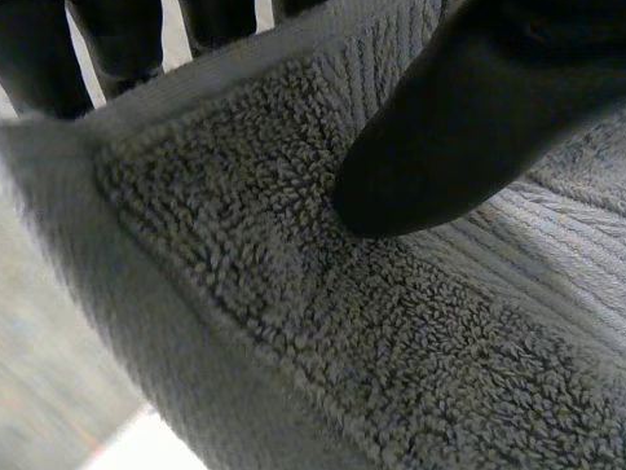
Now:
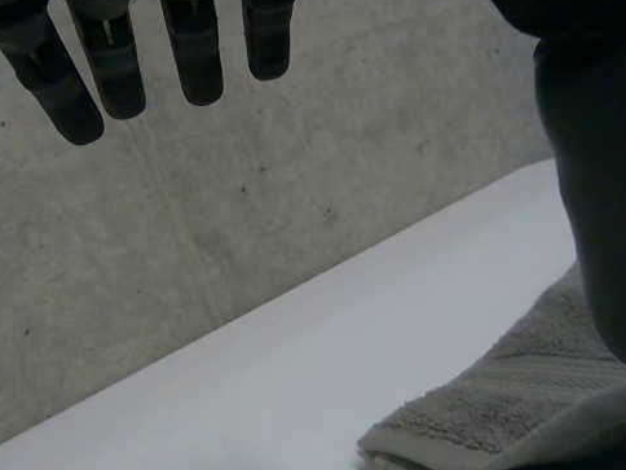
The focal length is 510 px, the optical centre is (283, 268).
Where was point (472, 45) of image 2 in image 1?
out of view
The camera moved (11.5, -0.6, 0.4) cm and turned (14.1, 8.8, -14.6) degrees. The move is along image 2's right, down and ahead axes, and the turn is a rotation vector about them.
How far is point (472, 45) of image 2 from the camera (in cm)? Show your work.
Same point in image 1: out of view, so can't triangulate
Estimated depth ~ 84.9 cm
